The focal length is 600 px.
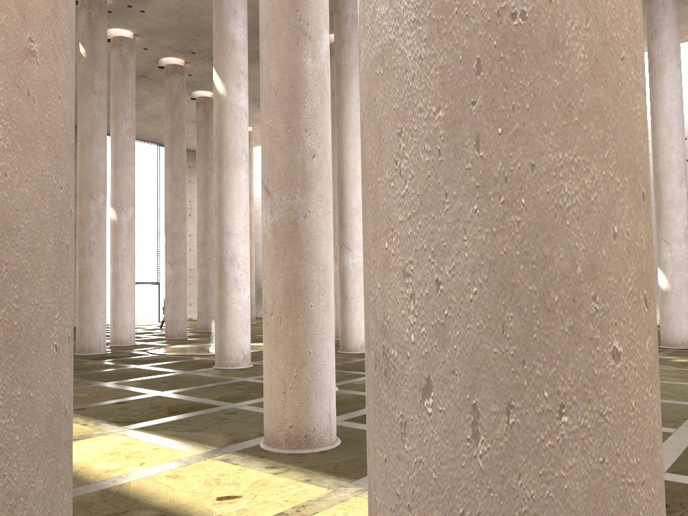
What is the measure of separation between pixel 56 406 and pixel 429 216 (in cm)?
160

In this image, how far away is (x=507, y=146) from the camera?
136cm

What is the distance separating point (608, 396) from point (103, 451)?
20.3 ft

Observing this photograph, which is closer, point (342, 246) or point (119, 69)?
point (342, 246)

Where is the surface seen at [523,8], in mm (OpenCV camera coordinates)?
(413, -575, 1373)

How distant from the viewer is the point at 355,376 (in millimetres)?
11530

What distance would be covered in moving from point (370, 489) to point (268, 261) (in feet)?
16.1

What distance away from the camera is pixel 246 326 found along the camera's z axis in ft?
43.7

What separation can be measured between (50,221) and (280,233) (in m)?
4.19

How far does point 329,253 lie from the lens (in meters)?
6.52

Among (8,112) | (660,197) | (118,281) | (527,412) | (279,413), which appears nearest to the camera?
(527,412)

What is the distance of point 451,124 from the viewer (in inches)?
55.5

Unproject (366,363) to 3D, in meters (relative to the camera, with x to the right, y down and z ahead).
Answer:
(0.06, 0.30, 1.68)

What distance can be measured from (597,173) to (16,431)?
1.97 metres

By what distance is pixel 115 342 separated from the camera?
63.6 ft

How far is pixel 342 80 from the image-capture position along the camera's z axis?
16275mm

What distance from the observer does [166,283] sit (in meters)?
22.1

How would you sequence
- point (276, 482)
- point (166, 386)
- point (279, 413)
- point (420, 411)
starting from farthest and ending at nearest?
point (166, 386) → point (279, 413) → point (276, 482) → point (420, 411)

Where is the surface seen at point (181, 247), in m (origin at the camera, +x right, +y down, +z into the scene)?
(-6.06, -0.39, 22.17)

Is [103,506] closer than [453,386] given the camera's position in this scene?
No

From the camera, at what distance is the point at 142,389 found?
10.5 metres

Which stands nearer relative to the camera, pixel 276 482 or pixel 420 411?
pixel 420 411

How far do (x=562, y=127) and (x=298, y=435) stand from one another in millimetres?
5380
